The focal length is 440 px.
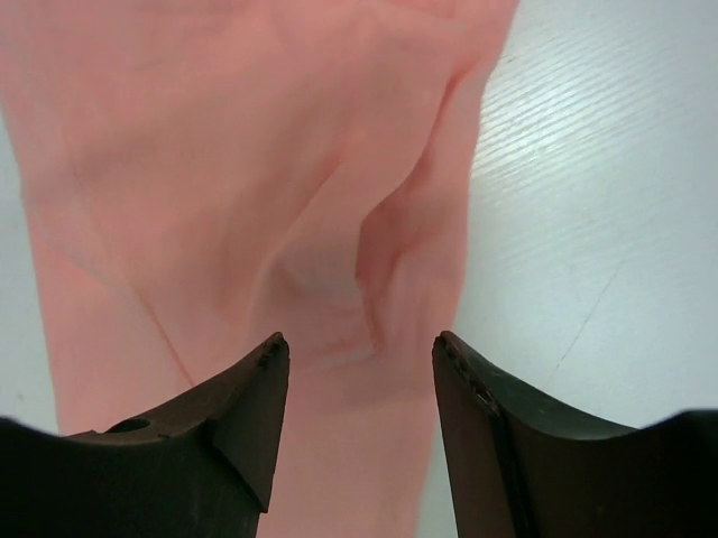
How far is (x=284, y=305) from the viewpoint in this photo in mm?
226

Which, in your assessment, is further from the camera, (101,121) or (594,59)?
(101,121)

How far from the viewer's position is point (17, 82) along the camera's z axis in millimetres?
205

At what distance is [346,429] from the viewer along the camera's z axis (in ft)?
0.799

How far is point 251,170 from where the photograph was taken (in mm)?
209

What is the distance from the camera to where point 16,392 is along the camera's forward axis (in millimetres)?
261

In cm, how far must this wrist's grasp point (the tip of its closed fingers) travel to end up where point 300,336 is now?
8.8

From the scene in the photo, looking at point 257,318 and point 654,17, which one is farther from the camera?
point 257,318

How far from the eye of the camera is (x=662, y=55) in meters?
0.178

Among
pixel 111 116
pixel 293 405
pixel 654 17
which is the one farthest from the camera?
pixel 293 405

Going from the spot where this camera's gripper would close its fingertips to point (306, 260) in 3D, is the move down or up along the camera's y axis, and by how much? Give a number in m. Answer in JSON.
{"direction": "up", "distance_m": 0.029}

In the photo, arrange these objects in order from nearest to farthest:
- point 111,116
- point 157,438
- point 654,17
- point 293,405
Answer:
point 157,438 < point 654,17 < point 111,116 < point 293,405

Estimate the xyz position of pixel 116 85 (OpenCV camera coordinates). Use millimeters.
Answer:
(-113, -85, 199)

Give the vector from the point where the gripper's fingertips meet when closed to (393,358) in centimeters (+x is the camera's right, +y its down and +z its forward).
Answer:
(1.7, 2.1, 8.0)

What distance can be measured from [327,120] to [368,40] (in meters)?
0.038

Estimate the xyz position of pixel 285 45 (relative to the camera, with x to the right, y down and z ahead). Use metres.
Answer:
(-0.035, -0.099, 0.192)

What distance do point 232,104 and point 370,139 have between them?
65 millimetres

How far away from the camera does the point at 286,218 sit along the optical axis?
21.3cm

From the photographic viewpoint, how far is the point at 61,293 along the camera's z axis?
230 millimetres

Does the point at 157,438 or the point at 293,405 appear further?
the point at 293,405

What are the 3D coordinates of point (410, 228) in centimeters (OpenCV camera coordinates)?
(2.2, -2.1, 20.9)

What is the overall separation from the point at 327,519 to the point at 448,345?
0.608 ft

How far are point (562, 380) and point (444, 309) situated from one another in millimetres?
71

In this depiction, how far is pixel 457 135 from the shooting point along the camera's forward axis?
0.195m

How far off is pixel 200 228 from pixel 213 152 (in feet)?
0.120

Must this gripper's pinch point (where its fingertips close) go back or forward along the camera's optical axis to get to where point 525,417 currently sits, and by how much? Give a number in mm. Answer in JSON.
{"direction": "back", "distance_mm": 73}
